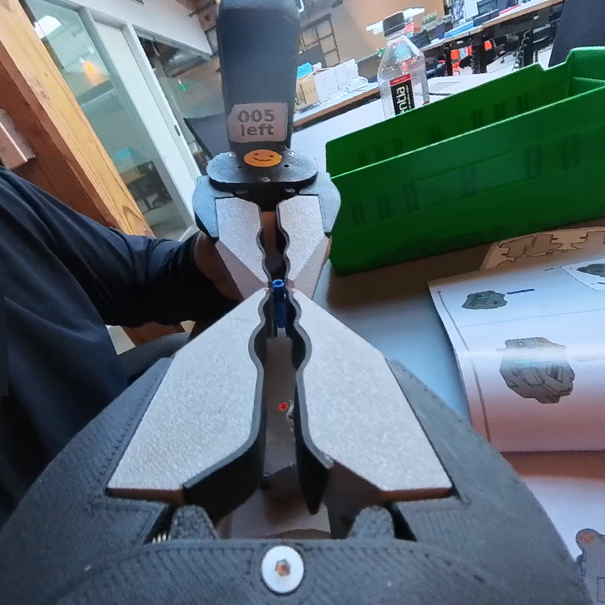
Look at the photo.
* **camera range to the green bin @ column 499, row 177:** 30.5 cm
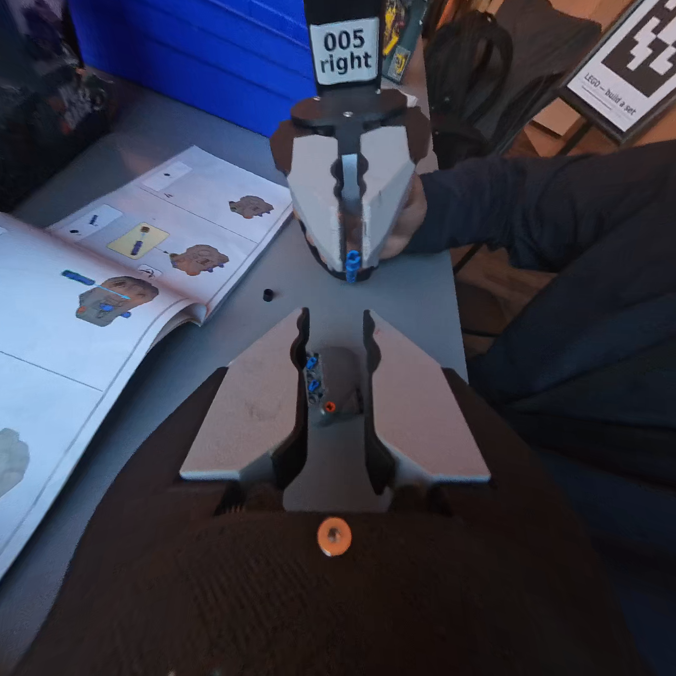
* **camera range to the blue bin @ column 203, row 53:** 30.2 cm
